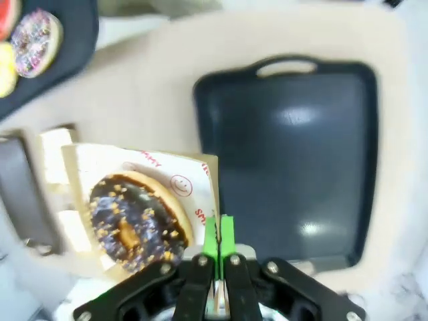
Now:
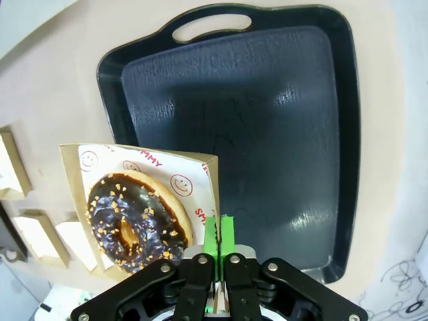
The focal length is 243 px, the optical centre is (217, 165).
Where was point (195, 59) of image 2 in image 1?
[268, 90]
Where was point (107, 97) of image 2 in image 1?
[196, 111]
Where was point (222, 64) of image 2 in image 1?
[287, 96]
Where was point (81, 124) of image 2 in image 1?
[160, 129]
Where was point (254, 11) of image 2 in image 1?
[316, 62]
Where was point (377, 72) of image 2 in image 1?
[390, 108]
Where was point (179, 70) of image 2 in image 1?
[255, 97]
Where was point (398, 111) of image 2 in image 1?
[404, 136]
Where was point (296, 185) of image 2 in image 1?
[330, 187]
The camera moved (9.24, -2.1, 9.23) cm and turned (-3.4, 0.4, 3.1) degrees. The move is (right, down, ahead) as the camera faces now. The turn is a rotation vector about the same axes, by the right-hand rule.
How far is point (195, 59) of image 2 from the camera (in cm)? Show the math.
In image 1: (268, 90)
Lens distortion: too large to triangulate
Estimated depth ≈ 25.0 cm
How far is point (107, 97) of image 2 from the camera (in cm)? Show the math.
In image 1: (196, 111)
Lens distortion: too large to triangulate
Estimated depth ≈ 26.2 cm
